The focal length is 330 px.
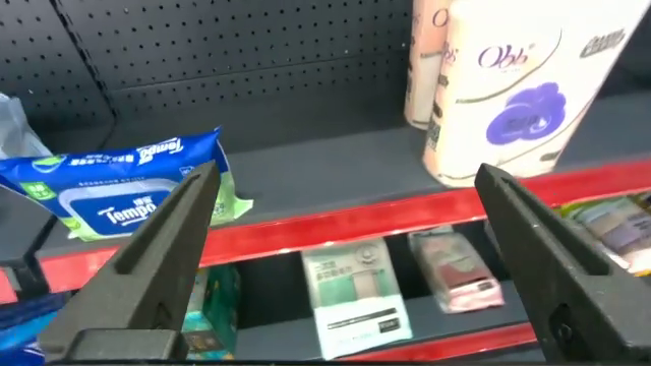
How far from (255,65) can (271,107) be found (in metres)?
0.071

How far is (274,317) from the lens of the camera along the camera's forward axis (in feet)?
2.282

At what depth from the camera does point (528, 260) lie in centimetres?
9.8

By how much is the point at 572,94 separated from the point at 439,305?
1.676 feet

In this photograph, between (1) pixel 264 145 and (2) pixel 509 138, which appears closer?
(2) pixel 509 138

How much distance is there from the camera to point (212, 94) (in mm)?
564

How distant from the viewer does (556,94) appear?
1.014 ft

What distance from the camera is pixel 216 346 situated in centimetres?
59.0

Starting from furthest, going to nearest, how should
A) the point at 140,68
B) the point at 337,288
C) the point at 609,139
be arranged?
1. the point at 337,288
2. the point at 140,68
3. the point at 609,139

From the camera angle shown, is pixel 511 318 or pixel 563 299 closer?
pixel 563 299

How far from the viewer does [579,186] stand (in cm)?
39.4

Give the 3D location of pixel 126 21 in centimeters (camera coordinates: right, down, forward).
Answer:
(-29.7, -24.6, 48.8)

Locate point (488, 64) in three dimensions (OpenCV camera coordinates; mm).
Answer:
(135, -105, 281)

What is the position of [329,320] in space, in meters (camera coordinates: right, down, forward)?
(0.001, 0.248, 0.630)

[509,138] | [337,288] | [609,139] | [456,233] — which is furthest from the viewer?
[456,233]

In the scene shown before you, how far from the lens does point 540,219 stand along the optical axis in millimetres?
100

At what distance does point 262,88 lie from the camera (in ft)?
1.878

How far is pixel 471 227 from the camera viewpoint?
2.742 feet

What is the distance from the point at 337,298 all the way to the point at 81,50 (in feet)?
1.946

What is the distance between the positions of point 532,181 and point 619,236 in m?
0.572

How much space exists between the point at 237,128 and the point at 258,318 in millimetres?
404

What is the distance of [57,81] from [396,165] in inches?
21.14

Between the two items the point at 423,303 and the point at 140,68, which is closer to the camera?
the point at 140,68
